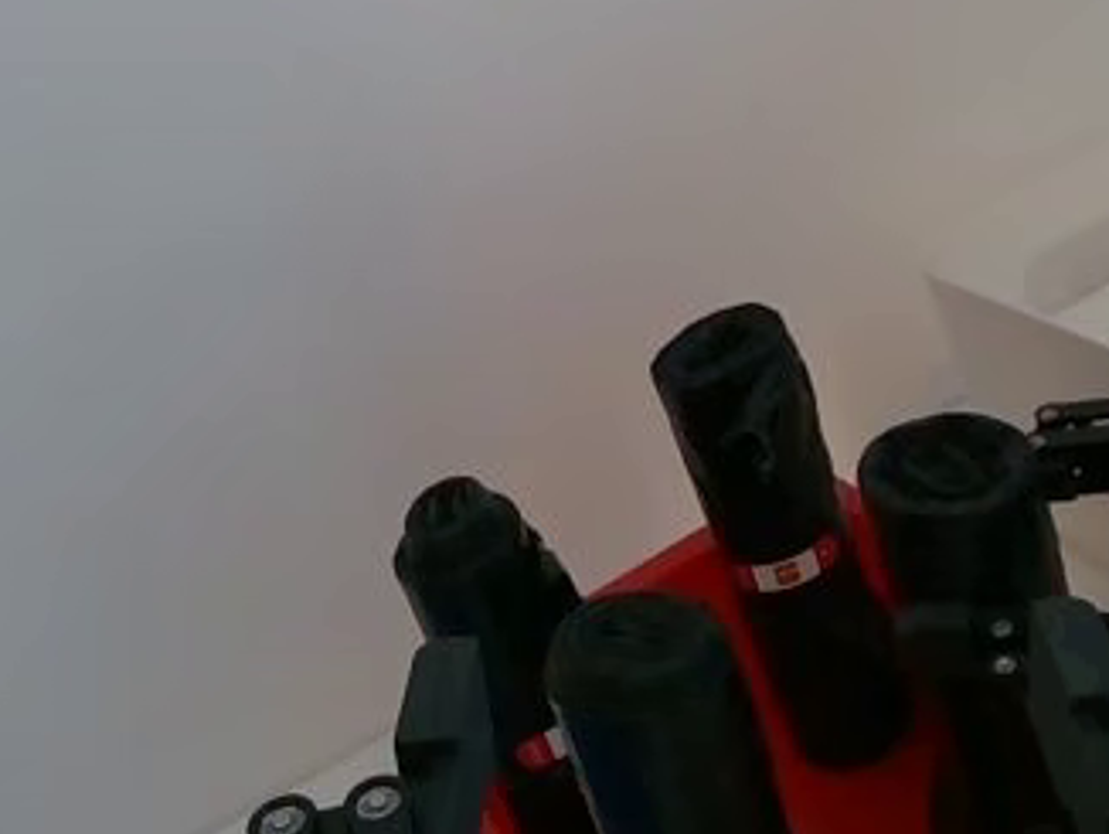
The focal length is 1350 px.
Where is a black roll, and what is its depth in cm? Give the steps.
Position in the image: (648, 685)
Edges: (594, 806), (763, 745)
Size in the image = √((763 - 594)² + (806 - 745)²) = 180 px
True size ≈ 3.8 cm
Distance = focal length × true size / size in the image = 1350 × 3.8 / 180 = 28.5 cm
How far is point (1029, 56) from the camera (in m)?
0.644
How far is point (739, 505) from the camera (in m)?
0.404
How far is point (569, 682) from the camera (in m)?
0.279
